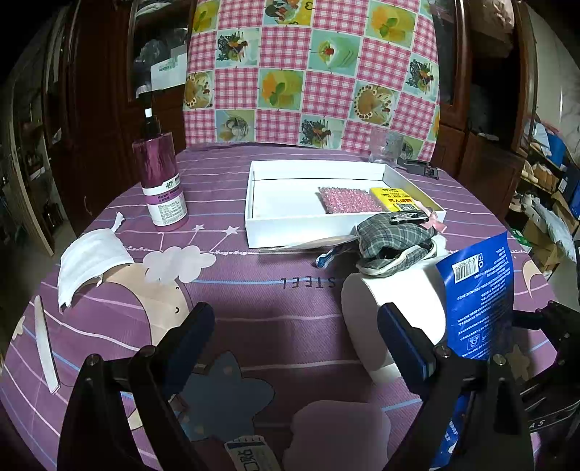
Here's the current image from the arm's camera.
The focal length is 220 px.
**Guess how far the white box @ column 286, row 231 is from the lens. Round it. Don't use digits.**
Twenty-four centimetres.

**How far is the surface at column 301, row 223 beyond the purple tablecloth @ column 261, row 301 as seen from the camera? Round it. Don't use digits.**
Four centimetres.

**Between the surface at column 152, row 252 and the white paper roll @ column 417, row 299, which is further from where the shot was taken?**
The surface at column 152, row 252.

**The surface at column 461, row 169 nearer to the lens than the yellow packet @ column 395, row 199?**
No.

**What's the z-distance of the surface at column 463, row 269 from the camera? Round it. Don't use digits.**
Twelve centimetres.

